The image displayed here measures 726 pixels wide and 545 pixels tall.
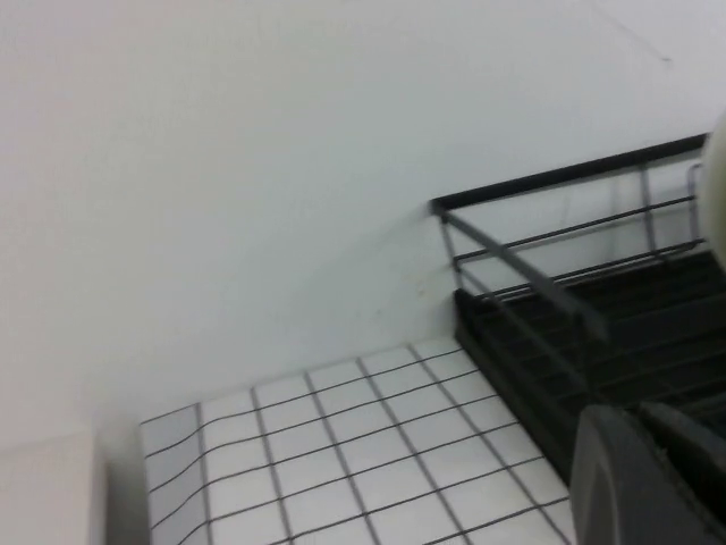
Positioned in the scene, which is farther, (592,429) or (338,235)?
(338,235)

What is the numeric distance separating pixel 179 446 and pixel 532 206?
367 mm

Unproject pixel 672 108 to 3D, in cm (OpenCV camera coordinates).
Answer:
(27.1, -15.1, 61.6)

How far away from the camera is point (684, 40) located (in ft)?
1.952

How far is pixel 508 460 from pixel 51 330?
36.8 cm

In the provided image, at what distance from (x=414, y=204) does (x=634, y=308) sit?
201 mm

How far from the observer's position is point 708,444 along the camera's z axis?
9.7 centimetres

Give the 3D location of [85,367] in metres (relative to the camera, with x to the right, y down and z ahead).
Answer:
(-0.232, 0.073, 0.575)

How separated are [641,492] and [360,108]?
0.492 m

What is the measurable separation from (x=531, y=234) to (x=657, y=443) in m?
0.543

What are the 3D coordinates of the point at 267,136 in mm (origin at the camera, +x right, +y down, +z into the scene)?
(-77, -110, 537)

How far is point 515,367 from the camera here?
0.527 metres

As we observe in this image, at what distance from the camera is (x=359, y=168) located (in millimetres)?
565

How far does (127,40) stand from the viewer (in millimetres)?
489

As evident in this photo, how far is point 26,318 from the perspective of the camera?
546mm

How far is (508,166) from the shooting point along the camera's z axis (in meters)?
0.599

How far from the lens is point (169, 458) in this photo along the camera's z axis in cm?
56.3

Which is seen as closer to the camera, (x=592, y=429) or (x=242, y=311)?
(x=592, y=429)

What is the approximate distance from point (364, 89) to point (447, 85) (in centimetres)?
6.9

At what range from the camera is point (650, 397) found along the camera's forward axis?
46.5 cm
